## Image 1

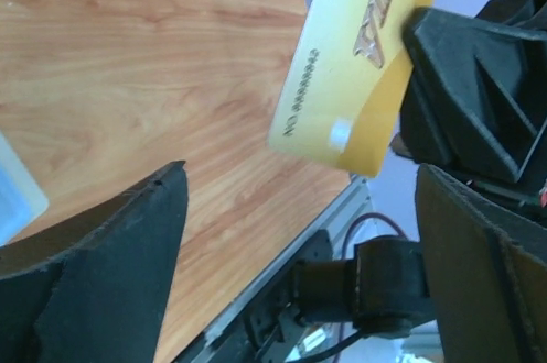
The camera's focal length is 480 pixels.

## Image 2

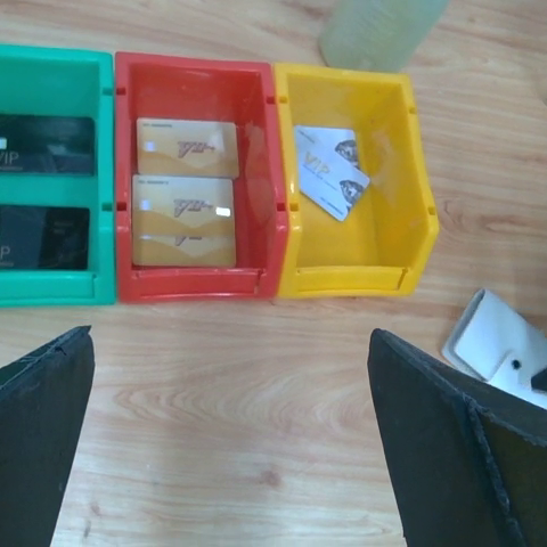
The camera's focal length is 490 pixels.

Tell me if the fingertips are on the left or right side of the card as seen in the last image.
right
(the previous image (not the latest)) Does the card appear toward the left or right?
right
